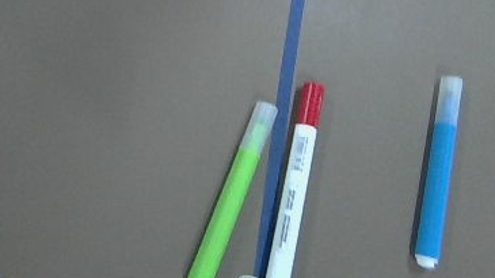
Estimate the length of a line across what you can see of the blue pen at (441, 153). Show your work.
Actual size: about 13.6 cm
Edge pixels: (425, 267), (452, 77)
Apparent size = sqrt((452 - 425)^2 + (267 - 77)^2) = 192 px
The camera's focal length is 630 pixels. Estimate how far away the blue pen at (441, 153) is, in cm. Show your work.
Depth = focal length * actual size / apparent size = 630 * 13.6 / 192 = 44.6 cm
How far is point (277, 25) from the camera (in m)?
0.46
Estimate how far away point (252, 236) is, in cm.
42.5
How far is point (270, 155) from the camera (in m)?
0.44
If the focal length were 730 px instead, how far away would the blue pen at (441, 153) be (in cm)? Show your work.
Depth = focal length * actual size / apparent size = 730 * 13.6 / 192 = 51.7 cm
